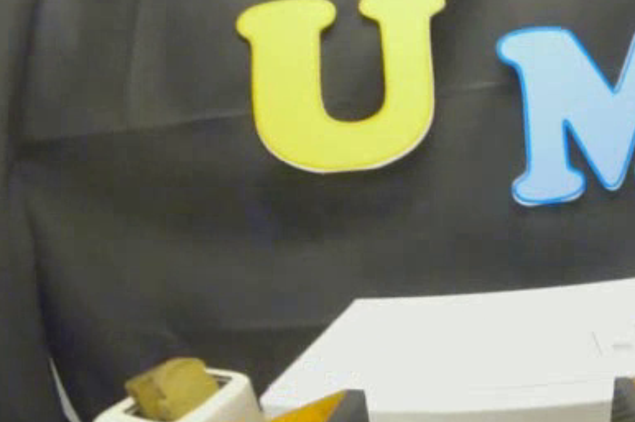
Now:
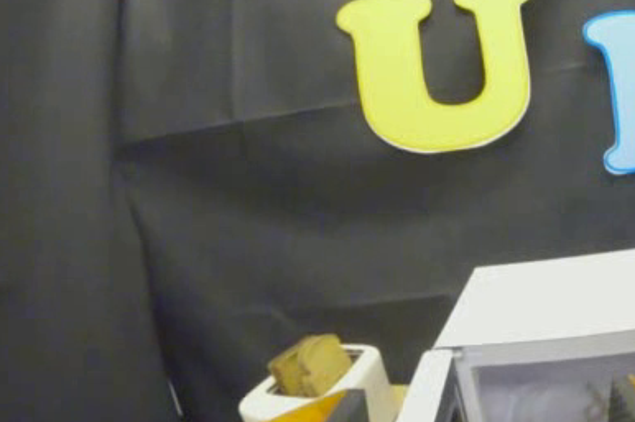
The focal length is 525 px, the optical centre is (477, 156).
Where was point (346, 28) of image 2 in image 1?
[245, 34]
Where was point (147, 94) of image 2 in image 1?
[48, 93]
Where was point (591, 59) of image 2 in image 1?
[505, 79]
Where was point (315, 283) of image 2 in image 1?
[202, 302]
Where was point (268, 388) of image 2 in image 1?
[126, 409]
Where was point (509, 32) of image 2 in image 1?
[415, 45]
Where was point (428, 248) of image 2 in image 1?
[320, 273]
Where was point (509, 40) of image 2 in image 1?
[415, 54]
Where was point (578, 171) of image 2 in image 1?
[483, 199]
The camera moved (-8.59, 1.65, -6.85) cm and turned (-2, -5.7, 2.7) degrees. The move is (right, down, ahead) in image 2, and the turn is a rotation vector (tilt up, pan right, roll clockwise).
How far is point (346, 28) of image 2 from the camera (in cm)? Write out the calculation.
Match in image 1: (245, 34)
Lens distortion: too large to triangulate
Depth: about 93.8 cm
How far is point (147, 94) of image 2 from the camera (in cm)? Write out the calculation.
Match in image 1: (48, 93)
Lens distortion: too large to triangulate
Depth: about 88.8 cm
